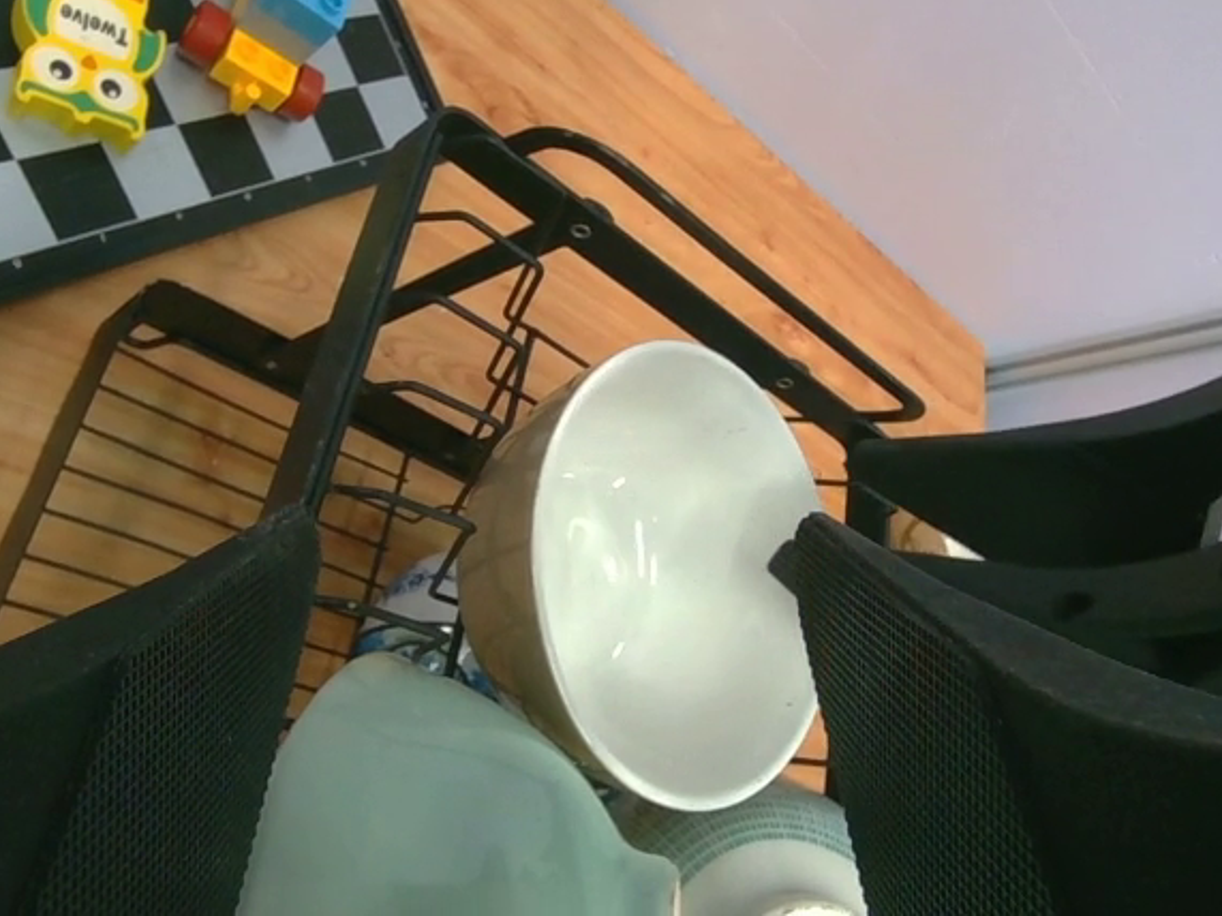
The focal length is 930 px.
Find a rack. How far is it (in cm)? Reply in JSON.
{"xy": [227, 422], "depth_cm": 42.3}
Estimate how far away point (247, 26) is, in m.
0.405
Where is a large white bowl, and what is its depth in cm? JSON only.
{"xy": [643, 497], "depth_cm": 26.2}
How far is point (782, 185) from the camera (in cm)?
79.2
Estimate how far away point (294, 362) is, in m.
0.390
